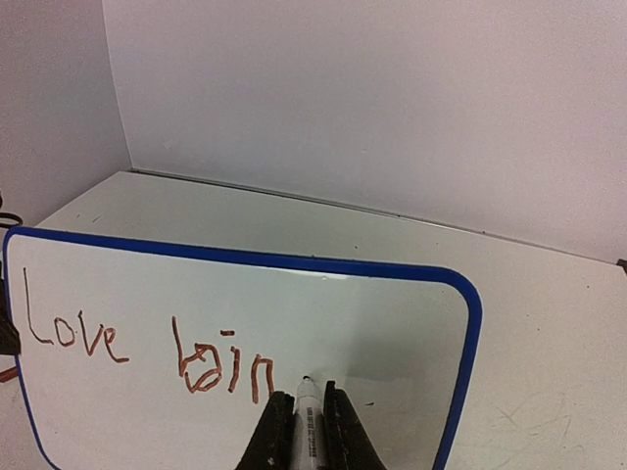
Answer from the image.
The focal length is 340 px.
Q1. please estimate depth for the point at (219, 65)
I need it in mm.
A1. 570 millimeters

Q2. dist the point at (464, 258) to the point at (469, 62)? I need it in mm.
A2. 287 millimeters

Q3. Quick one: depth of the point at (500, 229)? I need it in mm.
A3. 519 millimeters

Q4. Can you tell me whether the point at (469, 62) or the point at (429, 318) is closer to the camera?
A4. the point at (429, 318)

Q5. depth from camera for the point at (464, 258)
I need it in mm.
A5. 451 millimeters

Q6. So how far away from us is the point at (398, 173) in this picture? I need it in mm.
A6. 550 millimeters

